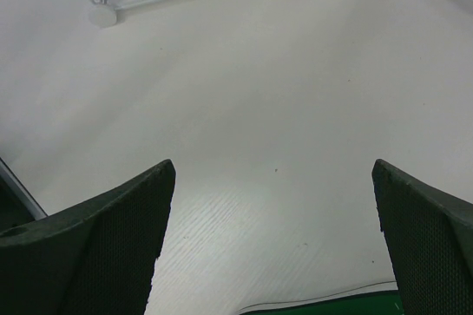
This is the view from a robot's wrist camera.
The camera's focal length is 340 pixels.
the green shoe seen at (371, 306) L/R: right
depth of the green shoe seen at (371, 306): 29.1 centimeters
